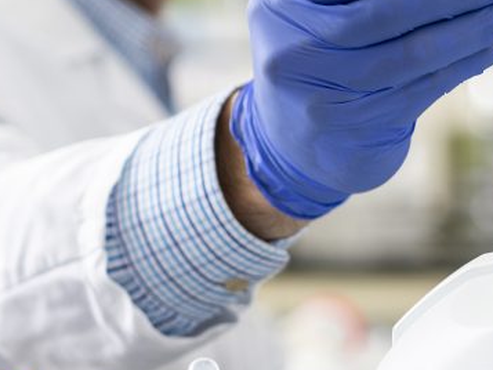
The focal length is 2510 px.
the shirt cuff at 184,231 distance from the blue nitrile glove at 365,57 = 5.4 inches
the point at 403,28 to the point at 205,166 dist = 5.4 inches
the blue nitrile glove depth estimate = 42.1 inches
the point at 100,249 depth from viewpoint = 47.2 inches
